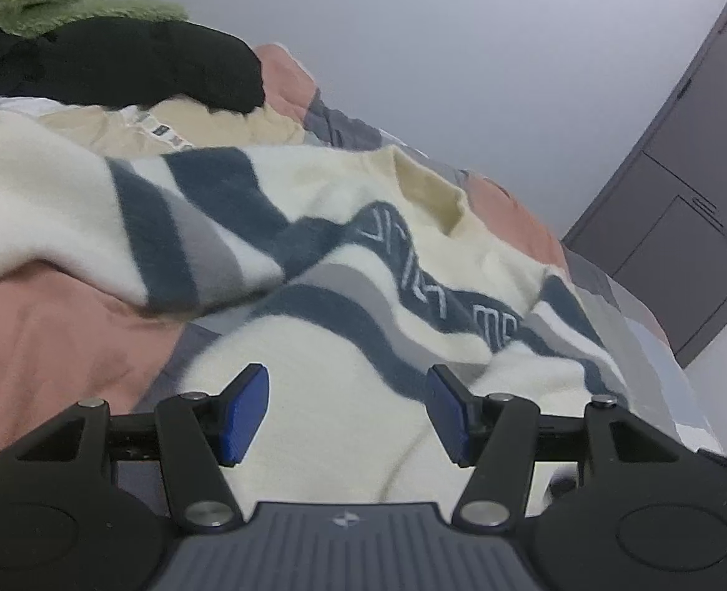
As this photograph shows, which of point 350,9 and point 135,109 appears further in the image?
point 350,9

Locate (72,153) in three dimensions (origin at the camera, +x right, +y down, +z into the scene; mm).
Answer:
(-197, -94, 263)

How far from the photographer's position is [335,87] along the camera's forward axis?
1.604 meters

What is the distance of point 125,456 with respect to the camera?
8.8cm

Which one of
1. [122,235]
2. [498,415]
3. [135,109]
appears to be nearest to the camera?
[498,415]

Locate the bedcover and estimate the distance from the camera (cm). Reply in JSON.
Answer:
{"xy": [6, 349], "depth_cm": 18.2}

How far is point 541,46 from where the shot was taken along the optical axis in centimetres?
149.2

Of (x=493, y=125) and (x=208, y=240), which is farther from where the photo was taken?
(x=493, y=125)

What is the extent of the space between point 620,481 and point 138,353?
24.5 cm

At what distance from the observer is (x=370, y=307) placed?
0.322m

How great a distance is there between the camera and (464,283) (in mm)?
525

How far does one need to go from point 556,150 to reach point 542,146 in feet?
0.236

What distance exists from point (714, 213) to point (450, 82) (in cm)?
114.6

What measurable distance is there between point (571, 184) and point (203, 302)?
6.421ft

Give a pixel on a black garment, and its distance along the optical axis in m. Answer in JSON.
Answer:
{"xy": [69, 62], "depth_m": 0.381}

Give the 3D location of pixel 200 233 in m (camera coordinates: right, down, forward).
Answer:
(-0.111, -0.042, 0.303)

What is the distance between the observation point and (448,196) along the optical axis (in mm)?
634

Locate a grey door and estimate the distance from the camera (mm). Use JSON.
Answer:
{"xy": [724, 174], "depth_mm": 1372}

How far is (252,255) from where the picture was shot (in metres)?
0.328

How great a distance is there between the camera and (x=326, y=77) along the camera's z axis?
5.188 ft
